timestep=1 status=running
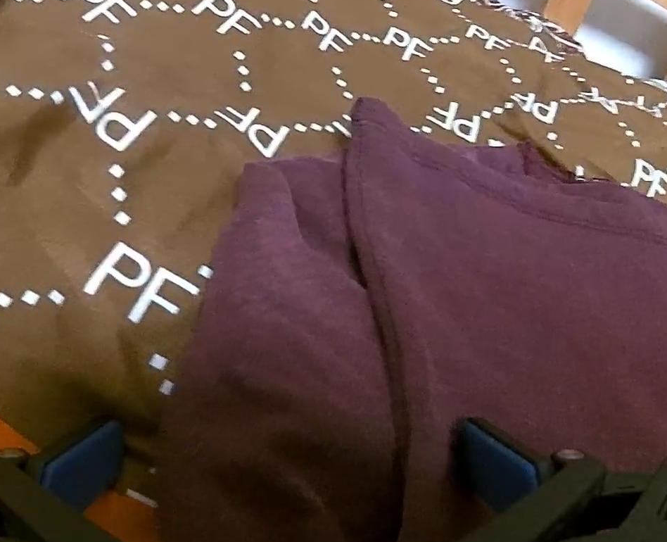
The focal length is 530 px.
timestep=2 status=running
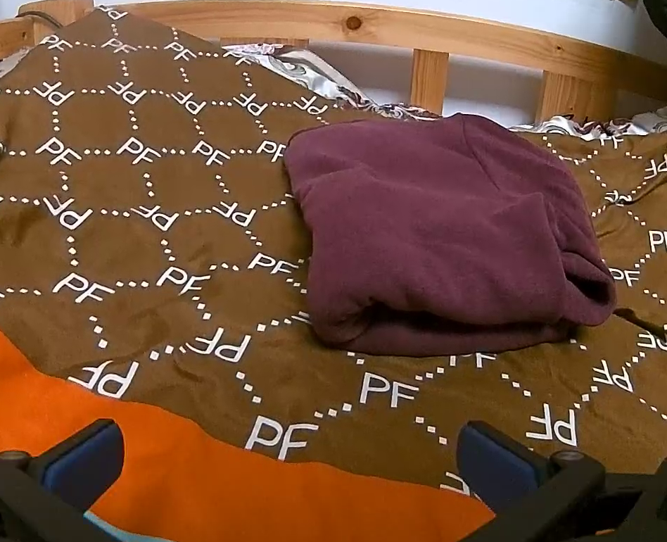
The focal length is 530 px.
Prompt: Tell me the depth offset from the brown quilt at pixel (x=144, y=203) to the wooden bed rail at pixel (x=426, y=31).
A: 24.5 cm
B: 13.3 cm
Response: A

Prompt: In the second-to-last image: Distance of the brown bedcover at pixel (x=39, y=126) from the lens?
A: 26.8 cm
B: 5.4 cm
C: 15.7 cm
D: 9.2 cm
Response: C

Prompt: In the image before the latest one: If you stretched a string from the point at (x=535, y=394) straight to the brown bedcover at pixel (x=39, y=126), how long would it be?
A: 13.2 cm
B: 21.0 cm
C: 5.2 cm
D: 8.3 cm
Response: B

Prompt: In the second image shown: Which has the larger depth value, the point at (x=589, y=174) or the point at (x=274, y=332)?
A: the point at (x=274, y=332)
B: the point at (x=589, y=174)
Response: B

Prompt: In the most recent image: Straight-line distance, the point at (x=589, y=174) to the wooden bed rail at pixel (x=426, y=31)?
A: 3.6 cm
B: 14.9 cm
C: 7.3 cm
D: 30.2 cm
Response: D

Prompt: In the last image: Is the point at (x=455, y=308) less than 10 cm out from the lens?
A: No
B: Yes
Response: A

